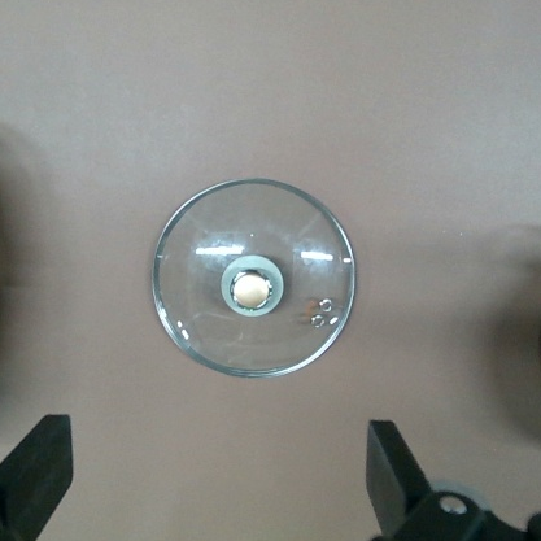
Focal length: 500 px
Judging by the wrist camera, the tool tip reaches alignment with the lid @ (254, 264) by moving up.
Looking through the camera, the lid @ (254, 264) is about 56.2cm away.
For alignment with the lid @ (254, 264), the direction of travel is right.
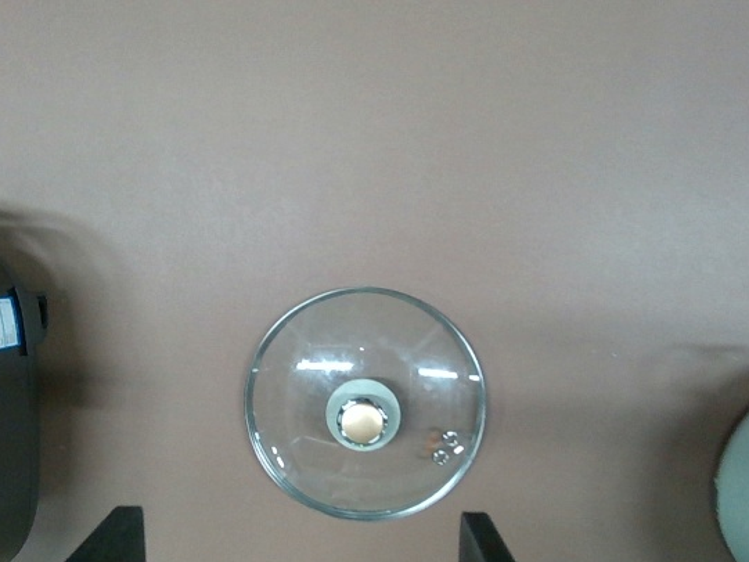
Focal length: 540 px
Looking through the camera, the lid @ (367, 388) is about 50.5cm away.
For alignment with the lid @ (367, 388), the direction of travel is right.
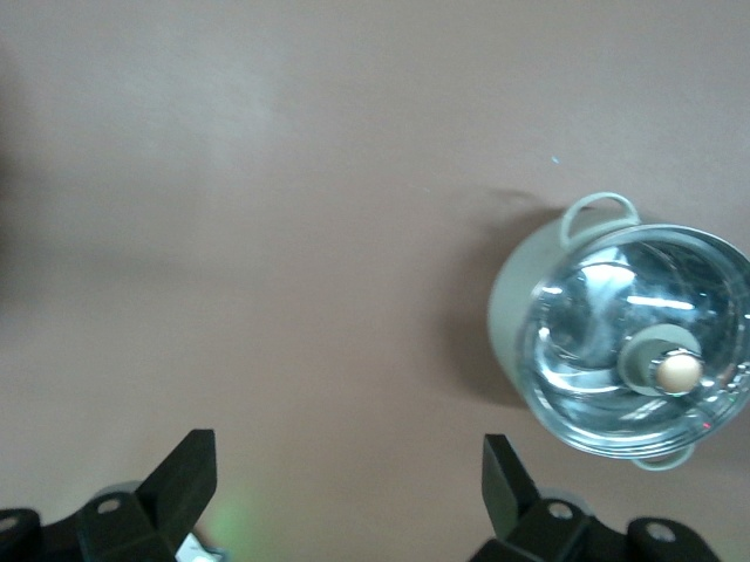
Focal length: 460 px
Looking through the camera, the lid is about 40.2cm away.
For alignment with the lid, the direction of travel is right.
